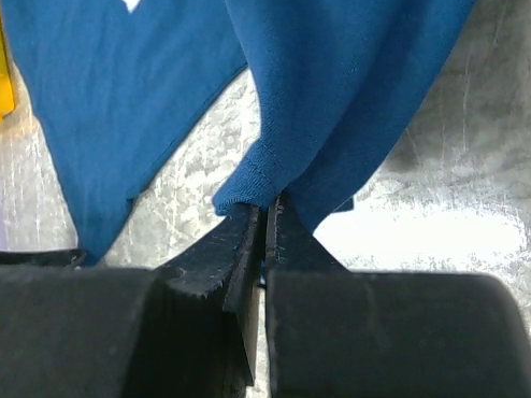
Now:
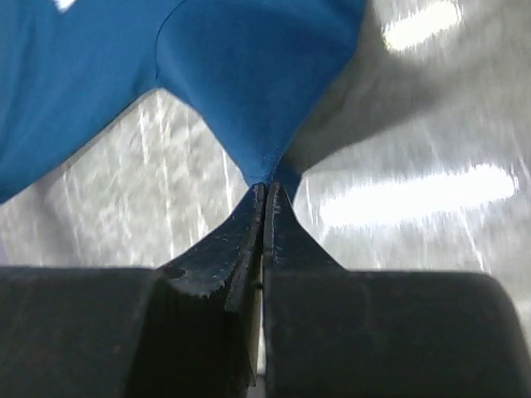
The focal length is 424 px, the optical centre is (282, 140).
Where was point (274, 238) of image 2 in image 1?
on the gripper
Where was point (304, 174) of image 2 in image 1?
hidden
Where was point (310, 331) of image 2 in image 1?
on the gripper
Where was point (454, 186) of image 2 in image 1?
hidden
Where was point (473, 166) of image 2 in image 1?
hidden
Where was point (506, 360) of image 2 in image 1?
on the gripper
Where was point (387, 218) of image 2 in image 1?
hidden
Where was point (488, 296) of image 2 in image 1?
on the gripper
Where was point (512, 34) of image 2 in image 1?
out of view
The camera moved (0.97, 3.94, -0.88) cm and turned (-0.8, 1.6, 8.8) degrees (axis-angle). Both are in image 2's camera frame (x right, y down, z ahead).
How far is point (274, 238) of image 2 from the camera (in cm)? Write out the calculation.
Same point in image 1: it moves with the camera, so can't triangulate
Depth by eye ~ 9.4 cm
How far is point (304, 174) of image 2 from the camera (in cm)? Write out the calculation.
Same point in image 1: hidden, so can't triangulate
Depth by eye ~ 27.5 cm
